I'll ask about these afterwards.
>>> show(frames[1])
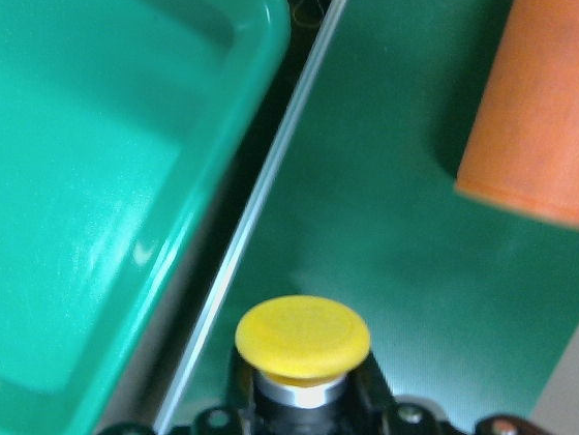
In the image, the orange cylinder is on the right.
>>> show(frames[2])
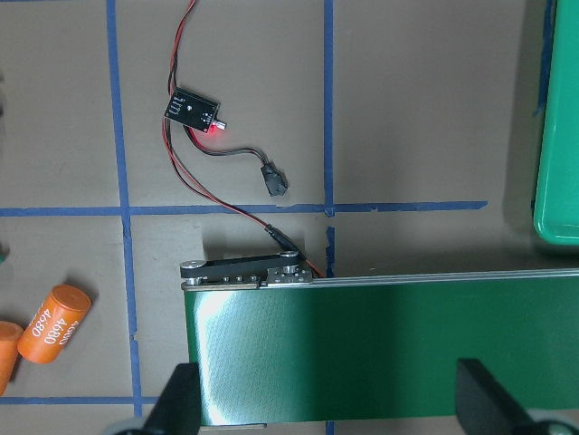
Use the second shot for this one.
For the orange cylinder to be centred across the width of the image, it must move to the right.
